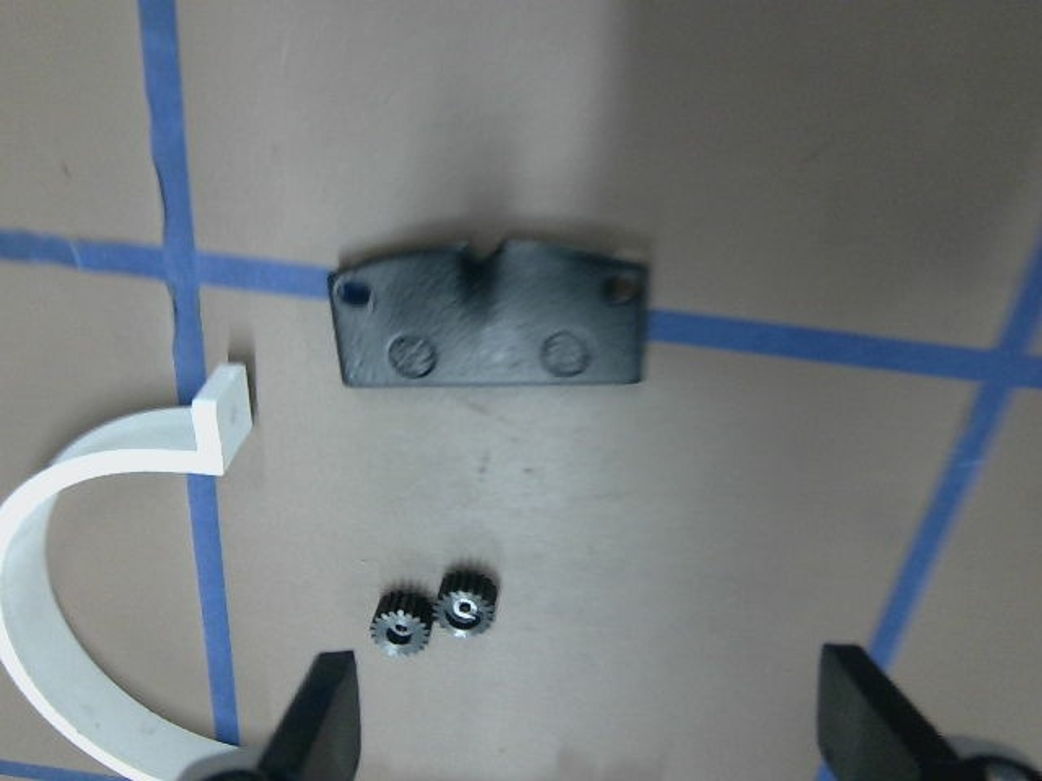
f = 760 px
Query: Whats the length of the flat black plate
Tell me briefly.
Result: Somewhere around 0.08 meters.
